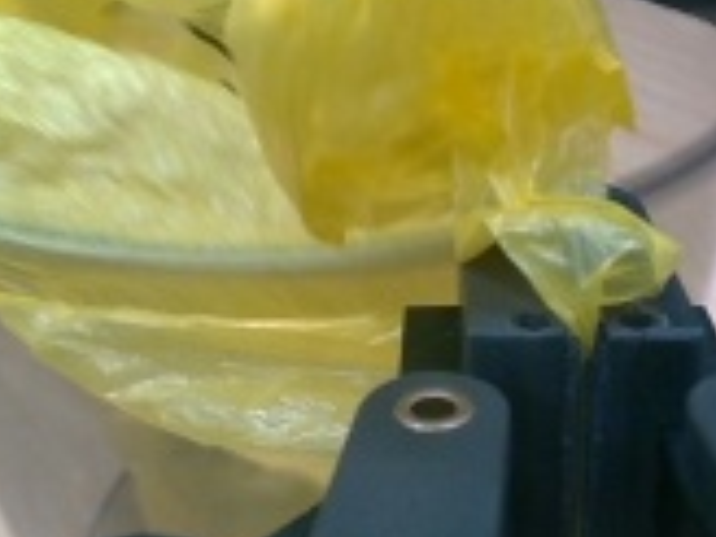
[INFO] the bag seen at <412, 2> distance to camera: 8.9 centimeters.
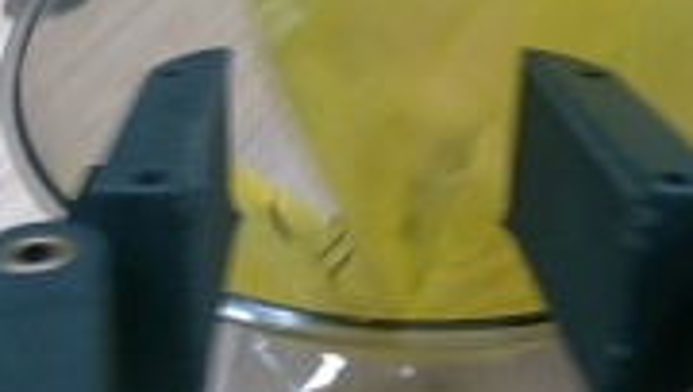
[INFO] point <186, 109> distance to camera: 9.2 centimeters.
